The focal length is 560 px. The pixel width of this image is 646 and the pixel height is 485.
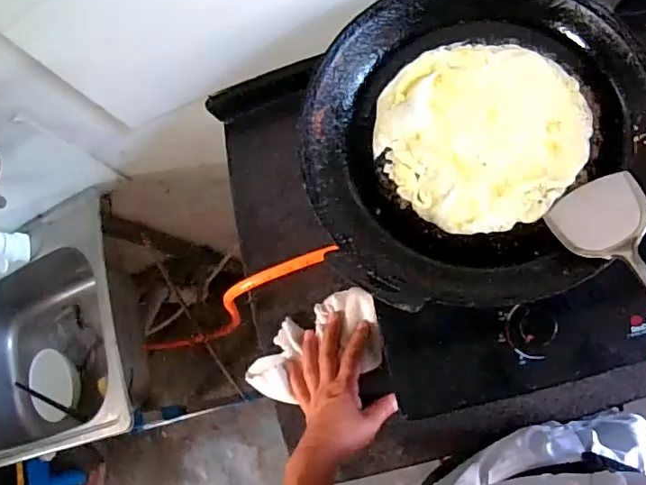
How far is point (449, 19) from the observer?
57.2cm

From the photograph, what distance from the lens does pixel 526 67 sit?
0.546 metres

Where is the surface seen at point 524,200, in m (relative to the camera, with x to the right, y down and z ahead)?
(0.196, -0.043, 0.518)

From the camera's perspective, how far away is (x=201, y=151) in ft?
3.113

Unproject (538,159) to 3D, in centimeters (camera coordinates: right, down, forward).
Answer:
(21.3, -8.7, 52.5)

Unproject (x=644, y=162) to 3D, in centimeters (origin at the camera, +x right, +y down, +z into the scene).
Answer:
(30.1, -8.3, 46.3)

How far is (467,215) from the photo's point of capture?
52.8cm

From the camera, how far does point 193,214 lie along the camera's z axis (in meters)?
1.109

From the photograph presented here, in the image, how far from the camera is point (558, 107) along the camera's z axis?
528 millimetres

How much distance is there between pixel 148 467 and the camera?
61.01 inches

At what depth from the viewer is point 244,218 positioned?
30.26 inches

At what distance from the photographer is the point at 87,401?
3.275 feet
